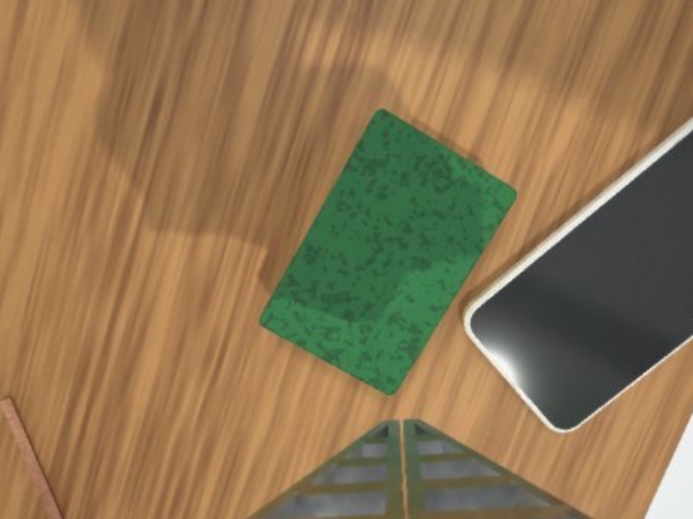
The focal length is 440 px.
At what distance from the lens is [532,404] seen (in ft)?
0.58

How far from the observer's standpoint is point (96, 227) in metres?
0.19

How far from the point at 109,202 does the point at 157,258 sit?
0.095 feet

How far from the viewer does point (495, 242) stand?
0.18 m

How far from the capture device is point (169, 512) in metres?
0.21

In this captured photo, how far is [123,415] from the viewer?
0.20 metres

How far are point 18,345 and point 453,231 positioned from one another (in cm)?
18.7

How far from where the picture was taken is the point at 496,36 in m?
0.17

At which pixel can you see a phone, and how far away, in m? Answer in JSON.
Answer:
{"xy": [653, 260], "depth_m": 0.165}

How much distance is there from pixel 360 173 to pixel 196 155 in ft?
0.24

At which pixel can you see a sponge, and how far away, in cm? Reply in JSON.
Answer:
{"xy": [387, 252], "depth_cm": 15.5}

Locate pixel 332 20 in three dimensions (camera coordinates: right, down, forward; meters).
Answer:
(-0.005, -0.092, 0.173)

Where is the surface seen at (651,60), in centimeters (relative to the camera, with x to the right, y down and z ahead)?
(12.0, -7.9, 16.3)

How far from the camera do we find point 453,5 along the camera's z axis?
6.61 inches

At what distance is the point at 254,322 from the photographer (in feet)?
0.63

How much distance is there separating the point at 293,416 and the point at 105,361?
83 millimetres
